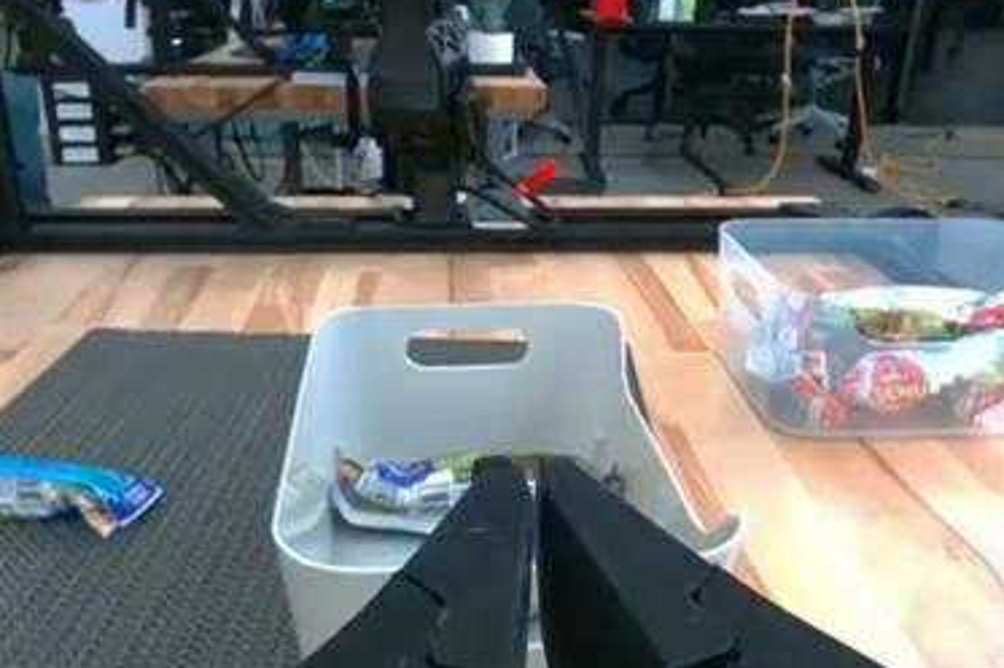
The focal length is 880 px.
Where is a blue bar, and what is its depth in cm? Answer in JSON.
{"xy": [4, 488], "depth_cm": 38.0}
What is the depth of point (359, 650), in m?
0.063
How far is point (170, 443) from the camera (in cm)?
45.4
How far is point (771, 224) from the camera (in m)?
0.574
